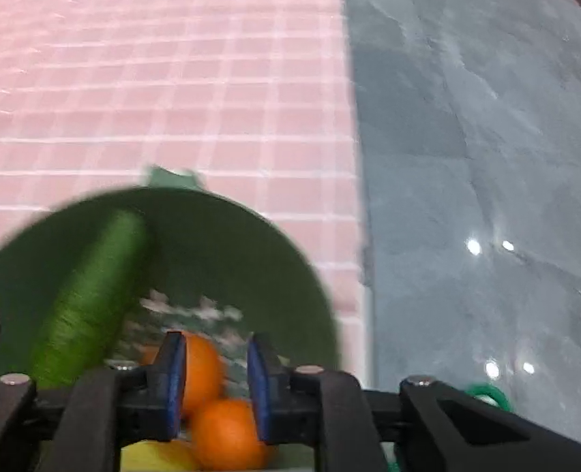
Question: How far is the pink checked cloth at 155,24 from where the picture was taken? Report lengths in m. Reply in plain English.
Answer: In this image, the depth of the pink checked cloth at 155,24 is roughly 0.513 m.

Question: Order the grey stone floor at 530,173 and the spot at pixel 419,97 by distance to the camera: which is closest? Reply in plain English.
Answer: Looking at the grey stone floor at 530,173 and the spot at pixel 419,97, the camera sits closer to the grey stone floor at 530,173.

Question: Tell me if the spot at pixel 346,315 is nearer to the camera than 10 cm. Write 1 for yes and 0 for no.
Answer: 0

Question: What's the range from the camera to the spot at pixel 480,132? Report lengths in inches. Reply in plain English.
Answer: In camera coordinates, the spot at pixel 480,132 has a depth of 39.1 in.

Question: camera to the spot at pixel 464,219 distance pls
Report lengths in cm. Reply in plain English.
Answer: The z-distance from the camera to the spot at pixel 464,219 is 86.6 cm.

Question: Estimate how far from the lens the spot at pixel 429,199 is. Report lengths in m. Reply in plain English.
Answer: The spot at pixel 429,199 appears at a camera distance of 0.897 m.

